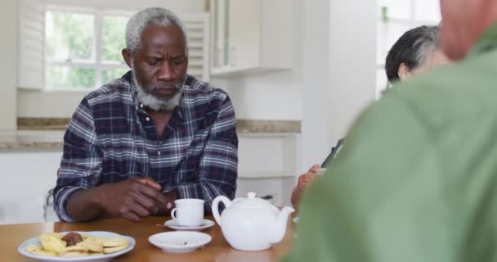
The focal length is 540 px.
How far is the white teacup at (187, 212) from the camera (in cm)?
138.1
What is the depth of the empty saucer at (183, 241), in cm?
119.3
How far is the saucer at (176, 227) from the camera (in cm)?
139.7
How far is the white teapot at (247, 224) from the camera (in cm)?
115.7
